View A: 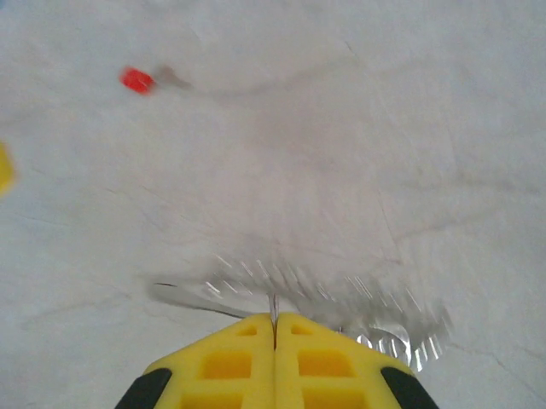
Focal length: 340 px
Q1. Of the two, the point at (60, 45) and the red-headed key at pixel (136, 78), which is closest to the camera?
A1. red-headed key at pixel (136, 78)

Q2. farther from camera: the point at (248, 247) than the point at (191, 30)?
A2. No.

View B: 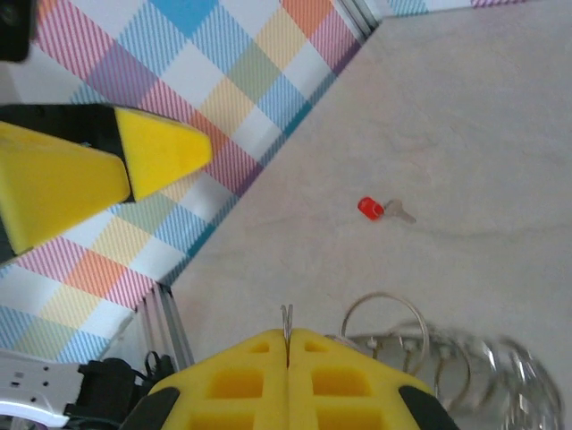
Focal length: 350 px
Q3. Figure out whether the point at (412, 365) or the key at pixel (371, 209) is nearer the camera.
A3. point at (412, 365)

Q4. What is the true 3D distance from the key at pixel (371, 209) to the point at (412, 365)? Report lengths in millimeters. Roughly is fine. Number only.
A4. 198

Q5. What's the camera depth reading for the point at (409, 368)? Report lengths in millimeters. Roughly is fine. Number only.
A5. 329

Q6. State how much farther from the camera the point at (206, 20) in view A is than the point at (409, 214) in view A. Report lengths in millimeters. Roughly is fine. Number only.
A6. 106

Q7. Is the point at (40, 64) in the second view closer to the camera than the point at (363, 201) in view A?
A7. No.

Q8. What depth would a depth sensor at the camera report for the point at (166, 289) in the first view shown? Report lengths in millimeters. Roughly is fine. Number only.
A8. 299

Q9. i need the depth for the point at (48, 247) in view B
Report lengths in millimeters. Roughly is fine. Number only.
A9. 658

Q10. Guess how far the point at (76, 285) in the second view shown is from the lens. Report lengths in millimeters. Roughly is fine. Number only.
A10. 709

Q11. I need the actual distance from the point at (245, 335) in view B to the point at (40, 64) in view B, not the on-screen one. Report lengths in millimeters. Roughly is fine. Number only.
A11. 529

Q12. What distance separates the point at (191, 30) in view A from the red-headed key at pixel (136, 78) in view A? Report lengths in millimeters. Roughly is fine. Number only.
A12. 81

